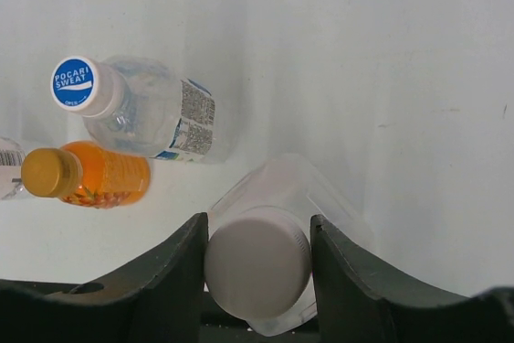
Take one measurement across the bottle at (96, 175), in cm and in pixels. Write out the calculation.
Physical size ≈ 12.2 cm
Opposite edges: (25, 160), (147, 187)
Size in the image = √((147 − 25)² + (187 − 160)²) = 125 px
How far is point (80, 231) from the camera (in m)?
0.407
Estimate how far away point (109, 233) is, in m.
0.399
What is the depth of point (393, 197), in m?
0.334
